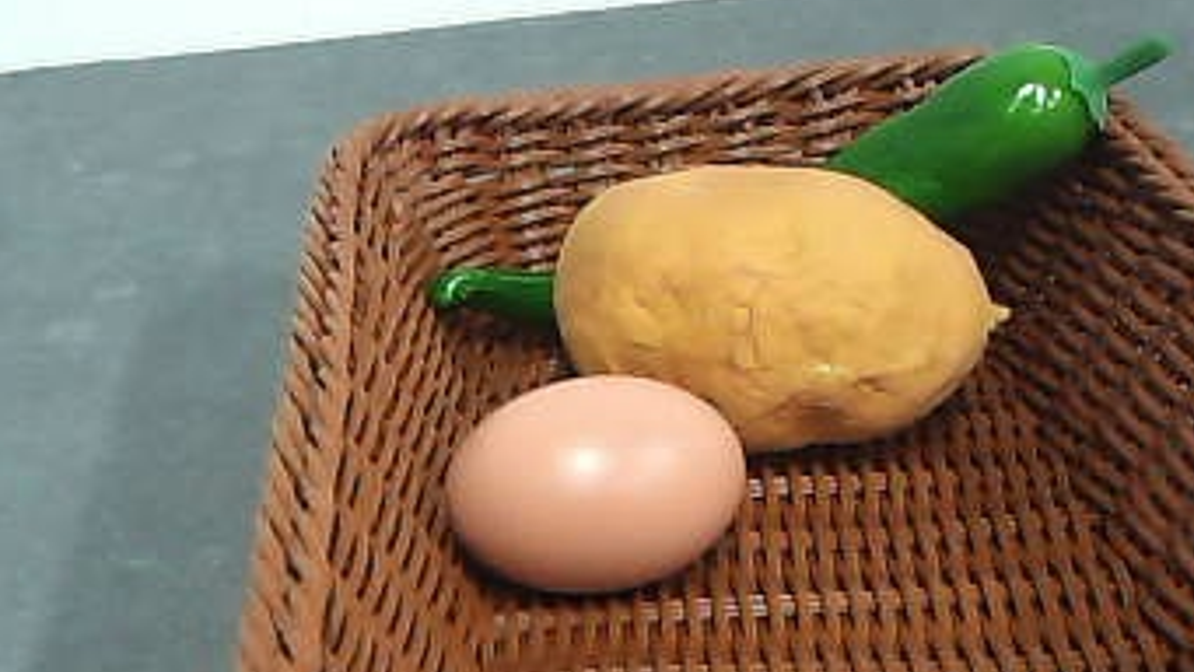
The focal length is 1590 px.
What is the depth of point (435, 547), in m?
0.318
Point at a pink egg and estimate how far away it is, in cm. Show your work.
Pixel: (600, 481)
Edge pixels: (449, 484), (744, 484)
Size in pixels = 744 - 449 = 295 px
Physical size ~ 5.8 cm
Depth = focal length * physical size / size in pixels = 1590 * 5.8 / 295 = 31.3 cm
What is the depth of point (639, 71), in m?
0.636
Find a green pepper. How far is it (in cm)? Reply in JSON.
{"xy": [1020, 113], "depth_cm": 36.6}
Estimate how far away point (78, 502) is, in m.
0.403
